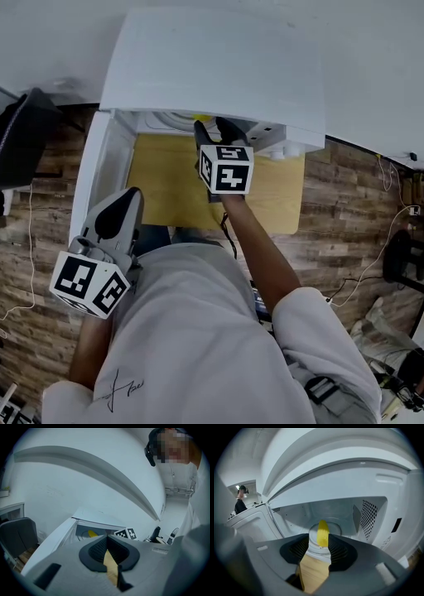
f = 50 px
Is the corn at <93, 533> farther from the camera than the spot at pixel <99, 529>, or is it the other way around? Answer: The spot at pixel <99, 529>.
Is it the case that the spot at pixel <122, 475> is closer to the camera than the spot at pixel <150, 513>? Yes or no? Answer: Yes.
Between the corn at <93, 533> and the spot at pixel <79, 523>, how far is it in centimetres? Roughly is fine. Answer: 23 centimeters.
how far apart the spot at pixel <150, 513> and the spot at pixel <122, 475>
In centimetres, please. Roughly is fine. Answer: 156 centimeters.
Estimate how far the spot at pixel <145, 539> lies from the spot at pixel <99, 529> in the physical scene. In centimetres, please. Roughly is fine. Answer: 243 centimeters.
